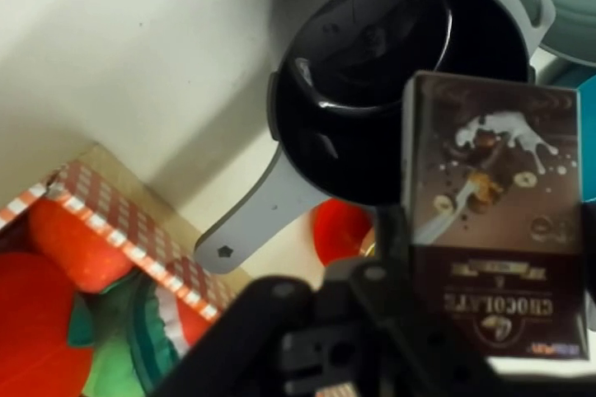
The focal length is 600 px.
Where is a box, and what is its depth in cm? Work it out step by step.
Position in the image: (490, 129)
Edge pixels: (488, 80), (497, 356)
Size in pixels = √((497 - 488)² + (356 - 80)²) = 276 px
Real size ≈ 7.0 cm
Depth = focal length × real size / size in pixels = 600 × 7.0 / 276 = 15.2 cm
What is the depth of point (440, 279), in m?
0.14
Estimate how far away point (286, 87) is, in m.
0.28
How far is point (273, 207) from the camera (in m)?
0.29
